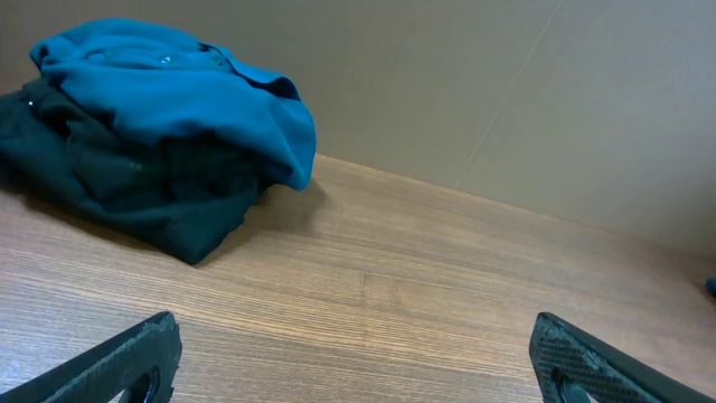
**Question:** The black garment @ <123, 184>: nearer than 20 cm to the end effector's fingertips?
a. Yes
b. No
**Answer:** b.

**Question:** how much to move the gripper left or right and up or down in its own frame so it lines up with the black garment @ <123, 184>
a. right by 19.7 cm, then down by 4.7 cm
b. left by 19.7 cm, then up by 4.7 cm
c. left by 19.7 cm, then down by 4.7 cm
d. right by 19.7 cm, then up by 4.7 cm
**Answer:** c.

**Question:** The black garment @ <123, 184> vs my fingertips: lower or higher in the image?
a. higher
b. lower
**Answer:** a.

